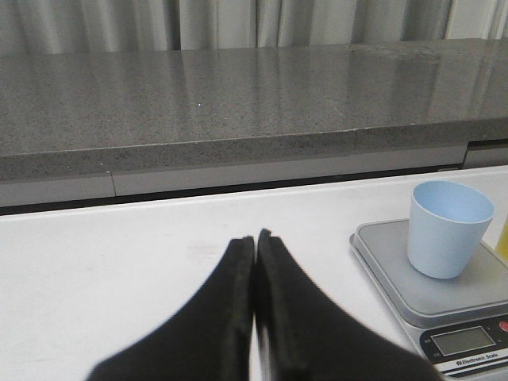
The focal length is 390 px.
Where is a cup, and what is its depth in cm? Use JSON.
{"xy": [445, 241], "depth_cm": 37.5}
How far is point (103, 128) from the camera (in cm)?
60.8
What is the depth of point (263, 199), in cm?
60.8
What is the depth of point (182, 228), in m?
0.544
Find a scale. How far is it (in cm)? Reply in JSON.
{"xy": [454, 319], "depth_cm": 37.4}
